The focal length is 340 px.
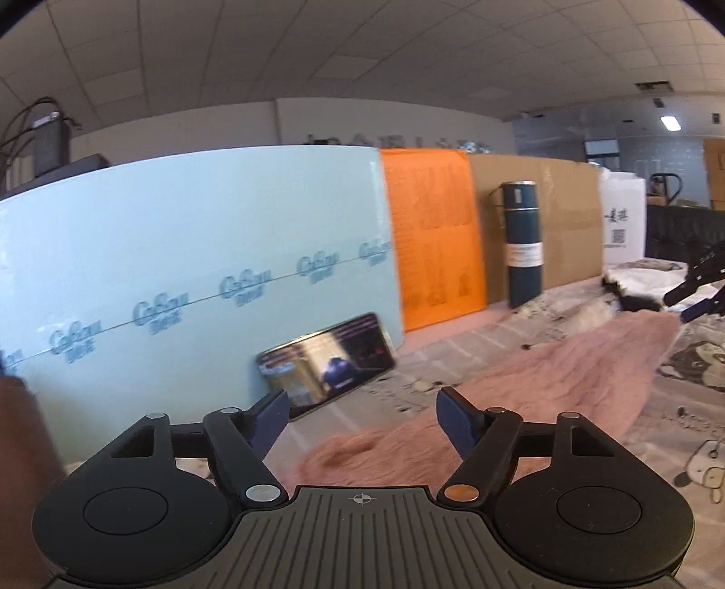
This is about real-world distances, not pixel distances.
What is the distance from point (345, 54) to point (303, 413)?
11.404 ft

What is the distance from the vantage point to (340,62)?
2.78 meters

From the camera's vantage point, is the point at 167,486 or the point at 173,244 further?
the point at 173,244

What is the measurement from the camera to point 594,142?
4480 mm

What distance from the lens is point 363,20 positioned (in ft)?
6.60

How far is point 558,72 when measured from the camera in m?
2.85

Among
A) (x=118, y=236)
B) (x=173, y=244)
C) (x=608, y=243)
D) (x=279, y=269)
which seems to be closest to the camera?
(x=118, y=236)

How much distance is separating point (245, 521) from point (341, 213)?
35.5 cm

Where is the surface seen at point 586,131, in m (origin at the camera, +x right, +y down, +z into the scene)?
(3.955, -3.215, 4.451)

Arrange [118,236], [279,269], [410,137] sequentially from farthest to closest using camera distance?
1. [410,137]
2. [279,269]
3. [118,236]

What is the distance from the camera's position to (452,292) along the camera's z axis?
54.2 centimetres

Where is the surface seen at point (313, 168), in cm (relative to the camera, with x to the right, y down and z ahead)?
(-5.5, -15.5, 34.2)

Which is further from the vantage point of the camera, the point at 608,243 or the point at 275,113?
the point at 275,113

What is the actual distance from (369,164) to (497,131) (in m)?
6.06

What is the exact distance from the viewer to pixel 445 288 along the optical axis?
536 millimetres

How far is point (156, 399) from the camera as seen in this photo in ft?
0.84

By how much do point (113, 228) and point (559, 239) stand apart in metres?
0.74

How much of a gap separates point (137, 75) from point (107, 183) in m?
3.10

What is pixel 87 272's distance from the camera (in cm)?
20.9

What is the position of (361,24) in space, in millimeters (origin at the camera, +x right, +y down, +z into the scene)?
(-25, -2393, 2065)

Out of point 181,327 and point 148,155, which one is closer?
point 181,327

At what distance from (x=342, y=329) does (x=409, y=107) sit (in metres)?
4.94

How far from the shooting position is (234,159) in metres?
0.28
